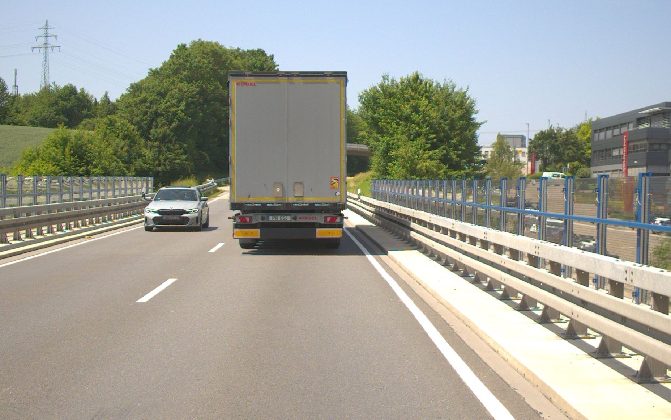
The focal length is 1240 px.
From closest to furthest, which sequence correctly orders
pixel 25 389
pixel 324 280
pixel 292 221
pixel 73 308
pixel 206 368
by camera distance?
1. pixel 25 389
2. pixel 206 368
3. pixel 73 308
4. pixel 324 280
5. pixel 292 221

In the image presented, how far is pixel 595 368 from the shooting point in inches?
402

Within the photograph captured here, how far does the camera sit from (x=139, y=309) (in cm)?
1545

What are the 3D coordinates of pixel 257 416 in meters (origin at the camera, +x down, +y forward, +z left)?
(1.40, 8.46, 0.53)

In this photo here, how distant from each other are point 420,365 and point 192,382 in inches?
83.4

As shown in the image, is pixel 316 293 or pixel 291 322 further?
pixel 316 293

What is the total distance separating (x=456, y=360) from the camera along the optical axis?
36.3ft

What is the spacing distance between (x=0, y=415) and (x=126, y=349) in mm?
3360

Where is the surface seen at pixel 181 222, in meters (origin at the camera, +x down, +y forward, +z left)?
(0.40, 40.71, 5.06)

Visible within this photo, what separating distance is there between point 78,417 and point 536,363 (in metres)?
3.98

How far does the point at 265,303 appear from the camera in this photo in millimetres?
16275

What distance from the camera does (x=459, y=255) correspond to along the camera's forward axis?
22.5 metres

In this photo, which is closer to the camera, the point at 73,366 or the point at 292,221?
the point at 73,366

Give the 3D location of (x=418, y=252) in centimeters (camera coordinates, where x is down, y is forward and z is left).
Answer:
(87, 2584, -173)

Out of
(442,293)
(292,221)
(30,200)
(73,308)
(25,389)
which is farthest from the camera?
(30,200)

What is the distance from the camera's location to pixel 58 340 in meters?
12.4

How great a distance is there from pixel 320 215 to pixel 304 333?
533 inches

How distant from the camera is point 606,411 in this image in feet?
26.8

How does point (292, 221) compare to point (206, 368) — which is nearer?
point (206, 368)

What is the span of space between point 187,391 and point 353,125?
1705 centimetres

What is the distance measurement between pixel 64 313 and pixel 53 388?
5.43 metres

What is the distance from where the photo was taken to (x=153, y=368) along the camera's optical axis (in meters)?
10.7

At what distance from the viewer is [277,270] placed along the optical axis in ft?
72.3
